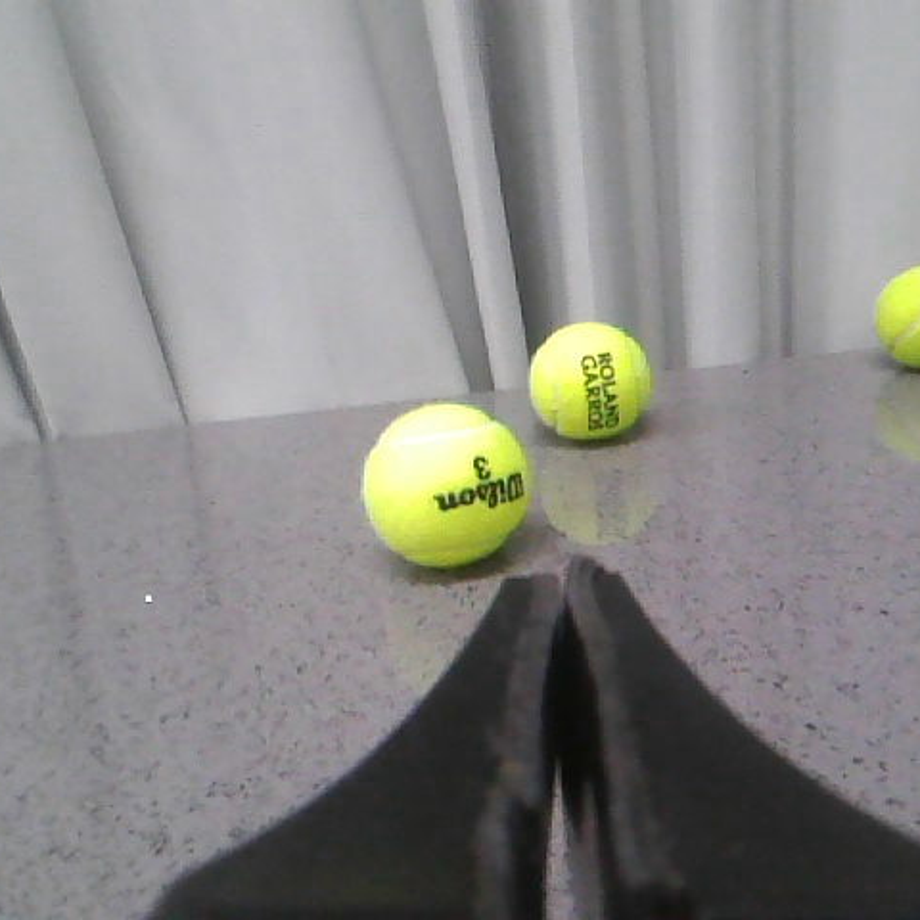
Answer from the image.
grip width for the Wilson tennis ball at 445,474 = 6 centimeters
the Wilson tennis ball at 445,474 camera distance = 36 centimeters
